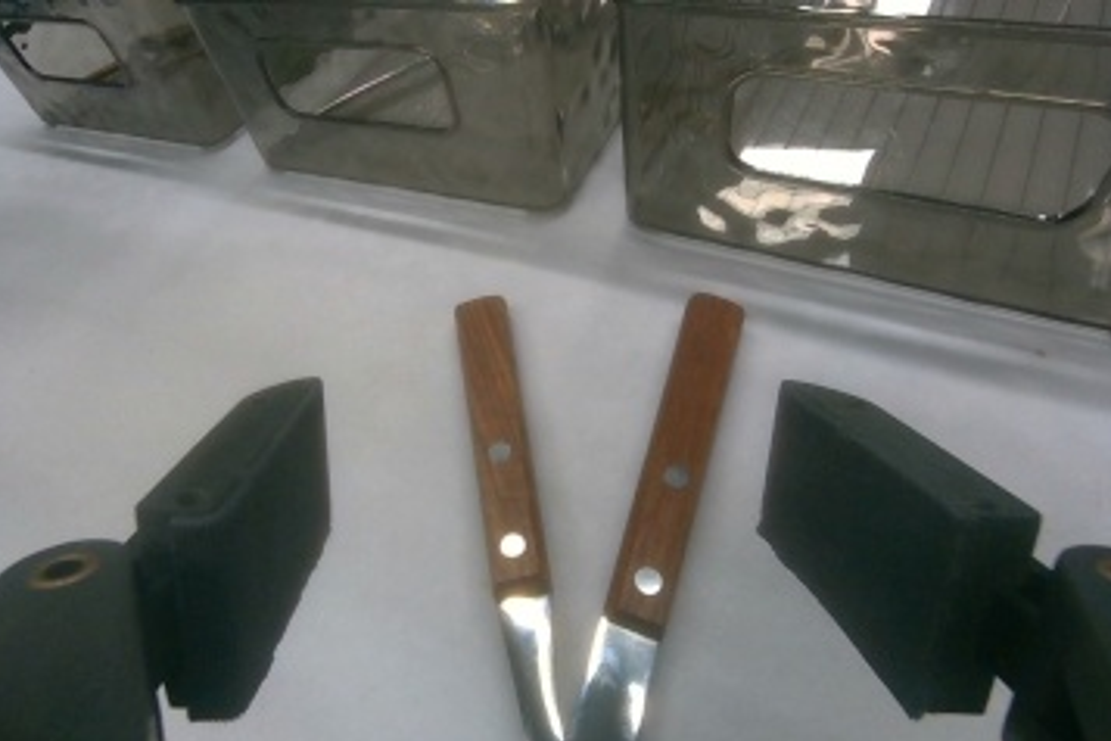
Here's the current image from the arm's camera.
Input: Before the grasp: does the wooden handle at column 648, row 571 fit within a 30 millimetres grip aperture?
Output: yes
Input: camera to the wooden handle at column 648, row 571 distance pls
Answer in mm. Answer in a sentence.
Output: The camera is 148 millimetres from the wooden handle at column 648, row 571.
